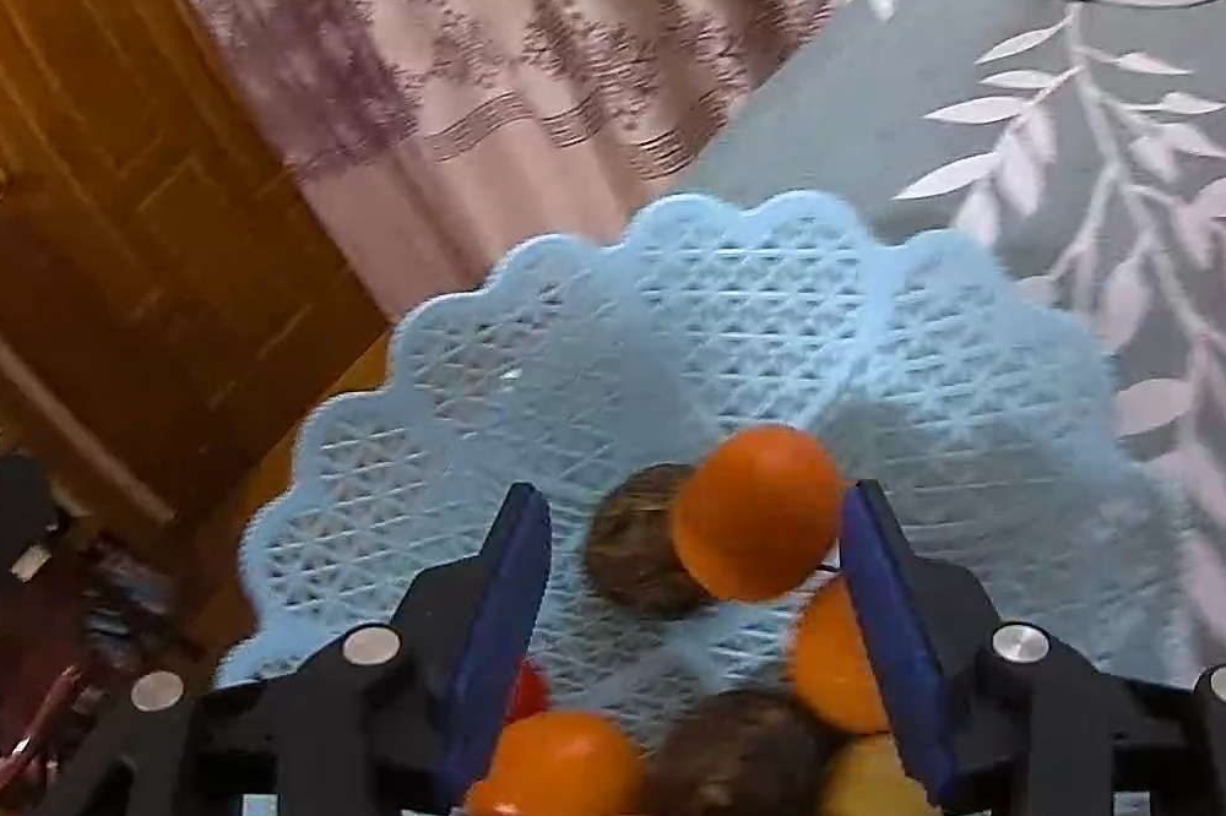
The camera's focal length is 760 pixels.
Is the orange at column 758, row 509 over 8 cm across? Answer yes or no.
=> no
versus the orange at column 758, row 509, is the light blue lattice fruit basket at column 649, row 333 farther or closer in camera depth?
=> farther
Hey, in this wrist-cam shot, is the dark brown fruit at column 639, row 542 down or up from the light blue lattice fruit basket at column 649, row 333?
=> down
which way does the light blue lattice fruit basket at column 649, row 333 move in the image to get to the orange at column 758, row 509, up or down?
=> down
